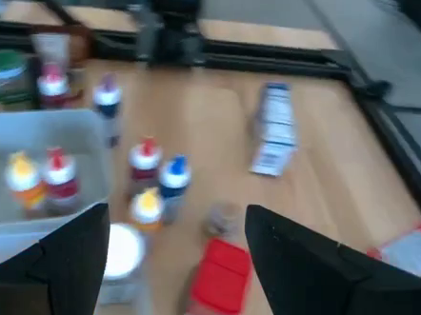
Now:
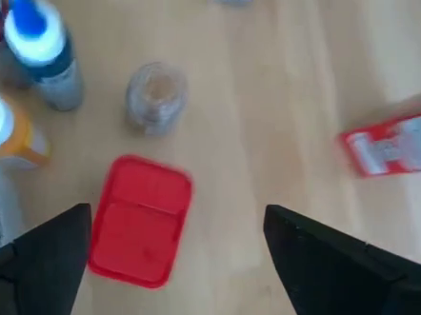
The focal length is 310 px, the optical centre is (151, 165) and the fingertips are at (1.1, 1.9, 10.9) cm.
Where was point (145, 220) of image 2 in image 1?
[227, 274]
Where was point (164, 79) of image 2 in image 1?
[231, 206]
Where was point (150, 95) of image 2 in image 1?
[223, 214]
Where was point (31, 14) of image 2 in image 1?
[182, 164]
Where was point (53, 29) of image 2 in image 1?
[187, 172]
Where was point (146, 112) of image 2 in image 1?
[220, 224]
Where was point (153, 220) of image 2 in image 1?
[231, 275]
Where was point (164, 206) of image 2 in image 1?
[237, 269]
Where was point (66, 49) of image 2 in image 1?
[188, 182]
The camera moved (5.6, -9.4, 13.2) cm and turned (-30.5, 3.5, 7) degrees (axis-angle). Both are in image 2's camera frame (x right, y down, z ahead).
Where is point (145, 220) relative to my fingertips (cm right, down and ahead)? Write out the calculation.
In image 1: (227, 274)
Lens distortion: small
Corrected for the turn = (227, 274) rotated by (30.5, -3.5, -7) degrees = (207, 96)
Disparity in y = 96 - 220 = -124 px
Pixels from centre = 96 - 165 = -69 px
Depth = (focal length * move down - pixels from centre * move ahead) / disparity = (310 * (-9.4) - (-69) * 13.2) / (-124) = (-2914 - (-910.8)) / (-124) = -2003.2 / (-124) = 16.2 cm
Right of the camera = (x - centre x) * depth / focal length = (145 - 151) * 16.2 / 310 = -0.3 cm
Down from the camera = (y - centre y) * depth / focal length = (220 - 165) * 16.2 / 310 = 2.9 cm
From the fingertips = (right, down, depth) - fingertips = (-0.3, 2.9, 16.2) - (1.1, 1.9, 10.9) = (-1.4, 1.0, 5.3) cm
Is that point where the fingertips would close? no
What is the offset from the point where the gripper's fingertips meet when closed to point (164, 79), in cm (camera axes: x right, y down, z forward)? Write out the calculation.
In image 1: (231, 206)
Lens distortion: small
Corrected for the turn = (231, 206) rotated by (30.5, -3.5, -7) degrees = (210, 25)
Disparity in y = 25 - 79 = -54 px
Pixels from centre = 25 - 165 = -140 px
Depth = (focal length * move down - pixels from centre * move ahead) / disparity = (310 * (-9.4) - (-140) * 13.2) / (-54) = (-2914 - (-1848)) / (-54) = -1066 / (-54) = 19.7 cm
Right of the camera = (x - centre x) * depth / focal length = (164 - 151) * 19.7 / 310 = 0.8 cm
Down from the camera = (y - centre y) * depth / focal length = (79 - 165) * 19.7 / 310 = -5.5 cm
From the fingertips = (right, down, depth) - fingertips = (0.8, -5.5, 19.7) - (1.1, 1.9, 10.9) = (-0.3, -7.4, 8.8) cm
Is that point where the fingertips would close? no
